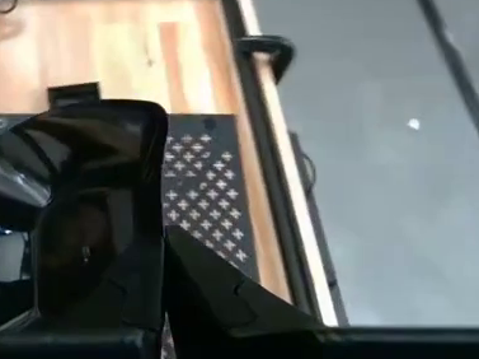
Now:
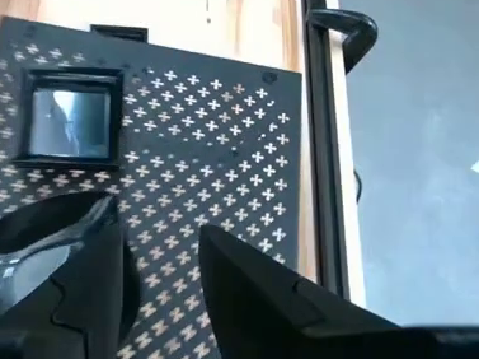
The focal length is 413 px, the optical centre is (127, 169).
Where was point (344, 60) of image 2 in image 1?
[273, 72]
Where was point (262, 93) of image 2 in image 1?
[206, 138]
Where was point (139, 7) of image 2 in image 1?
[87, 61]
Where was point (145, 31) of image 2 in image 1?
[97, 84]
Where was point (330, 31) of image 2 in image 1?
[255, 53]
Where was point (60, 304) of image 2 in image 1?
on the gripper
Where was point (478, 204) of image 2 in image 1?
[420, 158]
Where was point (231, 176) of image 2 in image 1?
[195, 214]
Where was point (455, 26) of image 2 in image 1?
[369, 0]
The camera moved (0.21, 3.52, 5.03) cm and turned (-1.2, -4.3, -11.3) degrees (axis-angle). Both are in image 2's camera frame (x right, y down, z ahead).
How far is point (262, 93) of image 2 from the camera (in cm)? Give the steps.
In image 1: (206, 138)
Lens distortion: small
With the camera's turn undone = (206, 138) rotated by (1.2, 4.3, 11.3) degrees = (244, 148)
Parallax in y = 148 - 93 = 55 px
Pixels from centre = 148 - 169 = -21 px
Depth = (focal length * move down - pixels from centre * move ahead) / parallax = (413 * 3.52 - (-21) * 5.03) / 55 = (1453.76 - (-105.63)) / 55 = 1559.39 / 55 = 28.4 cm
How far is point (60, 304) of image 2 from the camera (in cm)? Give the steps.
In image 1: it moves with the camera, so can't triangulate
Estimated depth: about 6.4 cm
